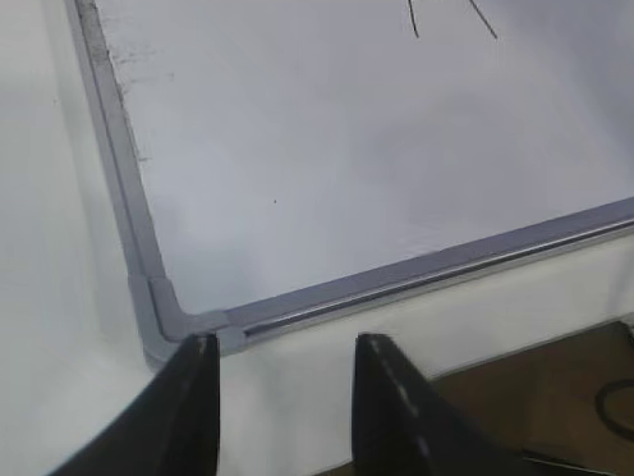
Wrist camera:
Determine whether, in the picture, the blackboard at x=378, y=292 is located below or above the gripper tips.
above

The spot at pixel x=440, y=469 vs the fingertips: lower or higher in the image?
lower

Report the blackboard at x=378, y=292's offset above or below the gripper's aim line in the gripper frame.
down 8.0 centimeters

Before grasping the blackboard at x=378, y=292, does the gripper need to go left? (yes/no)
no

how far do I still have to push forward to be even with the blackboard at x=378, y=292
19.3 centimeters

